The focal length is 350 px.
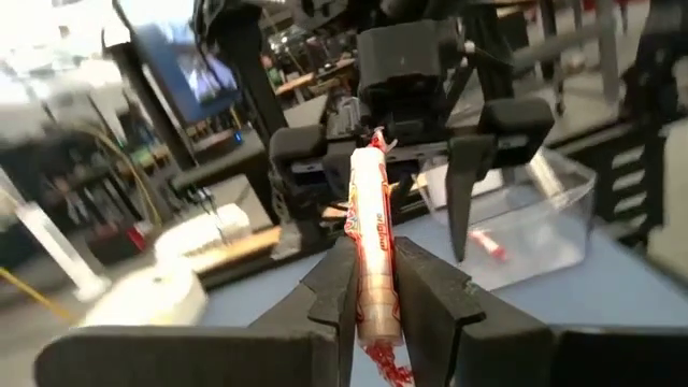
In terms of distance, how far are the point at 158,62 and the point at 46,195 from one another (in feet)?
13.04

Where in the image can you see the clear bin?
[538, 204]

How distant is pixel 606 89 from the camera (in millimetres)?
2308

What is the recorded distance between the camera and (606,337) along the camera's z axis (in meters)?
0.03

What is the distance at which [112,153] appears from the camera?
13.293 ft

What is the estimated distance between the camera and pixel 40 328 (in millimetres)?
3037

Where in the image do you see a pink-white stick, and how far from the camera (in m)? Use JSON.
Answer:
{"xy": [373, 247], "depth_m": 0.099}

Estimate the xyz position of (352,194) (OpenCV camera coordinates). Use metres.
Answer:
(0.002, -0.001, 0.115)

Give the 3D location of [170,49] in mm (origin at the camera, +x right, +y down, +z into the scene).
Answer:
(-465, -388, 911)

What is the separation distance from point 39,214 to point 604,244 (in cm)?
418.4

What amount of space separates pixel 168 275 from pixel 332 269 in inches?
24.51

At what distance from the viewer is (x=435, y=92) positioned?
22.0 cm

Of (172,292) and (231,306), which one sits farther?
(172,292)

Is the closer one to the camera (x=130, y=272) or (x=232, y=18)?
(x=232, y=18)

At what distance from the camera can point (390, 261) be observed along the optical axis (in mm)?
99

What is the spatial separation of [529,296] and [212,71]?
41.37 inches

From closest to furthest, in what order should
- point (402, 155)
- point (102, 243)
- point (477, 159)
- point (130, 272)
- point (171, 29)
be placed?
1. point (477, 159)
2. point (402, 155)
3. point (171, 29)
4. point (130, 272)
5. point (102, 243)

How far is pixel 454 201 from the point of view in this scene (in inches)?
8.64

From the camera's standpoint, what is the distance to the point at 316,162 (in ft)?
0.82
